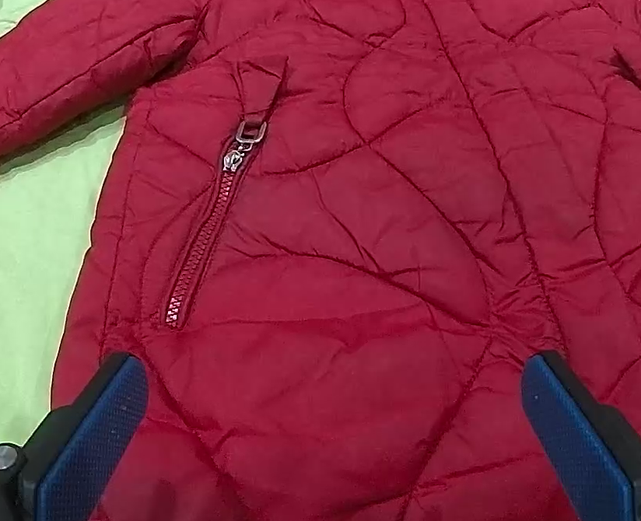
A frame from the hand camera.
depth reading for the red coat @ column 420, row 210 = 250 mm
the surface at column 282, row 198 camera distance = 258 mm
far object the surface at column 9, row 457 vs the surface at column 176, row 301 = the surface at column 176, row 301
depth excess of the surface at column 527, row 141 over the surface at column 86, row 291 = 46 mm
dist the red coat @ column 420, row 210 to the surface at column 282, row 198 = 74 mm
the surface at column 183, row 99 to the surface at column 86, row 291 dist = 152 mm
